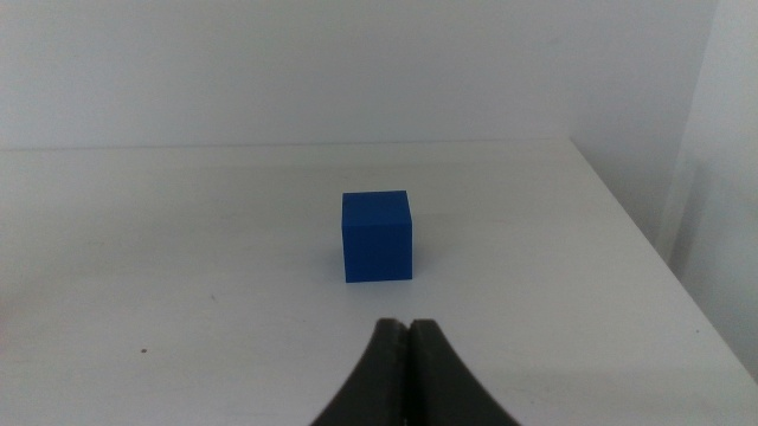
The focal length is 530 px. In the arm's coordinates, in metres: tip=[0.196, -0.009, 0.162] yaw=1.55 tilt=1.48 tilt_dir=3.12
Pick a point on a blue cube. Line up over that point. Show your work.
Blue cube: pixel (377, 238)
Going straight down, the gripper lands: below the picture
Offset right in the picture ≈ -0.010 m
Offset up in the picture ≈ 0.246 m
Picture right, in the arm's axes = (cos(yaw), sin(yaw)) = (cos(1.55), sin(1.55)) = (0.021, 1.000)
Picture up, in the arm's axes = (-sin(yaw), cos(yaw)) = (-1.000, 0.021)
Move = offset right × picture right + offset up × picture up = -0.010 × (0.021, 1.000) + 0.246 × (-1.000, 0.021) = (-0.246, -0.005) m
New position = tip + move = (0.196, -0.009) + (-0.246, -0.005) = (-0.050, -0.014) m
Distance to move = √((-0.246)² + (-0.005)²) = 0.246 m
Lined up to begin with (within 0.02 m)? 0.246 ≥ 0.02, so no
